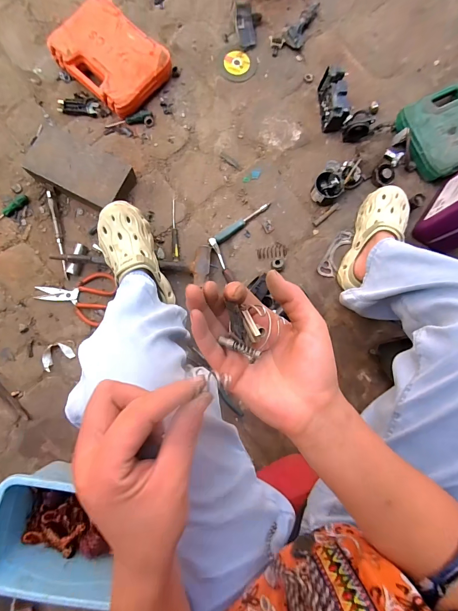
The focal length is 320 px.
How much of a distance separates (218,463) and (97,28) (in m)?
0.949

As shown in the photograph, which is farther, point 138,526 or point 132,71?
point 132,71

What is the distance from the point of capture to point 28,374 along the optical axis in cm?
73.1

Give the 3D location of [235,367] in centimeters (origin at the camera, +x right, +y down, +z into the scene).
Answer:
(0.5, 5.1, 26.5)

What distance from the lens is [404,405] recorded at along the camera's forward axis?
1.330 feet

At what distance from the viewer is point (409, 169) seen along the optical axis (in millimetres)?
828

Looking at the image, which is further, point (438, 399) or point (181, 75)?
point (181, 75)

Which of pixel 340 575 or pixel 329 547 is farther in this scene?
pixel 329 547

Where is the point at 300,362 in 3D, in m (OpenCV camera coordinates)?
(0.055, 0.044, 0.249)

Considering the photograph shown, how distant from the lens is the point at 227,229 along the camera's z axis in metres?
0.774

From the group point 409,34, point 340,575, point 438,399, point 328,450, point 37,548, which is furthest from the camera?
point 409,34

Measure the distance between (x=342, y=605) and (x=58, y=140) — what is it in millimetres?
900

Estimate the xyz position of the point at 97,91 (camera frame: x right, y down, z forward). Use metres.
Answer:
(-0.306, -0.496, 0.761)

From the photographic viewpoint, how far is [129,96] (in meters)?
0.757

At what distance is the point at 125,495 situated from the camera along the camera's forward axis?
17.8cm

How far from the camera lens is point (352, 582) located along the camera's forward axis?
0.270m

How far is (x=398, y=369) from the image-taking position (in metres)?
0.456

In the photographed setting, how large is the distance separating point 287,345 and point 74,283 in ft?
2.126

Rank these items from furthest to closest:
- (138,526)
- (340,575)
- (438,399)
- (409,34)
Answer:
(409,34), (438,399), (340,575), (138,526)

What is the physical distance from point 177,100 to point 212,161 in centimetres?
17.5

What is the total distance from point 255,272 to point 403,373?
420mm

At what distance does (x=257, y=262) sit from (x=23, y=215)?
0.571 m

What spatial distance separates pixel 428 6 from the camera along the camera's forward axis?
33.82 inches
